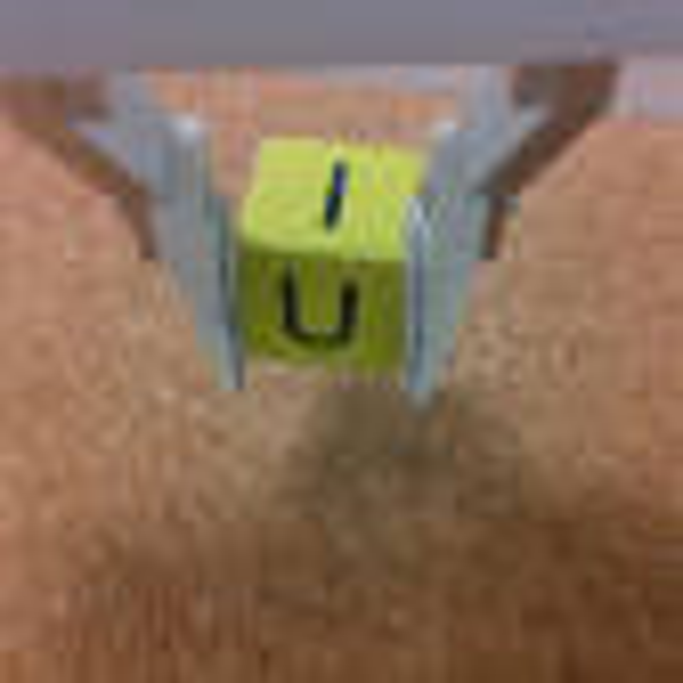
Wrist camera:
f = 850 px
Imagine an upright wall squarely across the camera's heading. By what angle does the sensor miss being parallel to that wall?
43°

